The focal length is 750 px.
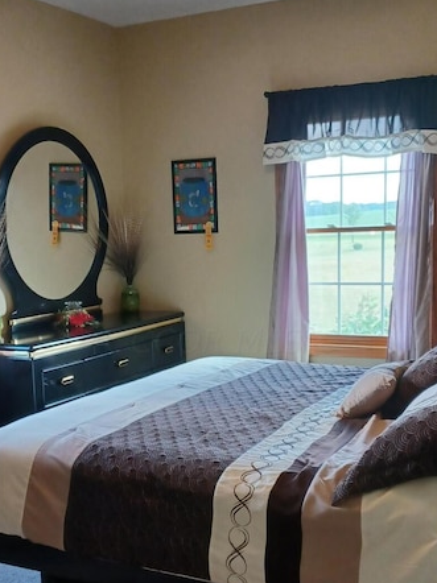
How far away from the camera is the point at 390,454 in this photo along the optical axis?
6.76 ft

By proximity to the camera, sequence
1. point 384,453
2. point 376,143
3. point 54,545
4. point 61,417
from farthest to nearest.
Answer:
1. point 376,143
2. point 61,417
3. point 54,545
4. point 384,453

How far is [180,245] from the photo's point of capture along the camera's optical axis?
208 inches

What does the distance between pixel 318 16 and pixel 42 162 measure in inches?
75.7

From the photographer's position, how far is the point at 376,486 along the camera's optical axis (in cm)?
207

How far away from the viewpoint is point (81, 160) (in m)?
4.92

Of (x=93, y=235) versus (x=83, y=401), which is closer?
(x=83, y=401)

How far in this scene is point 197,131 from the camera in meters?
5.16

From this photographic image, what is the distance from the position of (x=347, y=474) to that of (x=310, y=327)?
110 inches

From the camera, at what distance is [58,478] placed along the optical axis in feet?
8.26

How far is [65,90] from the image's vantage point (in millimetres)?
4872

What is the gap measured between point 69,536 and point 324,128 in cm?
306

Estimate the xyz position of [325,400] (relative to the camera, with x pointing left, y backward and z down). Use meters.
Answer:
(-0.46, -3.16, 0.47)

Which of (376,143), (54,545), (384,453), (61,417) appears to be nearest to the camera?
(384,453)

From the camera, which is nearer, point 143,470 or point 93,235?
point 143,470

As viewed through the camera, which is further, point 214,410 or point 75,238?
point 75,238

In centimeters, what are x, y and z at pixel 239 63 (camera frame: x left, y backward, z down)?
(-14, -499, -148)

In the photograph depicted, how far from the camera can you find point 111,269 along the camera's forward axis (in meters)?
5.31

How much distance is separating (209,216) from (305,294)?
884mm

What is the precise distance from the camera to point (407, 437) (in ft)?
6.74

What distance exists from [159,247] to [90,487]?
3055 millimetres

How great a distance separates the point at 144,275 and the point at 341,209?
59.2 inches

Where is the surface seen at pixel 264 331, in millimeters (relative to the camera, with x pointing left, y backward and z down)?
(-311, -5033, 276)
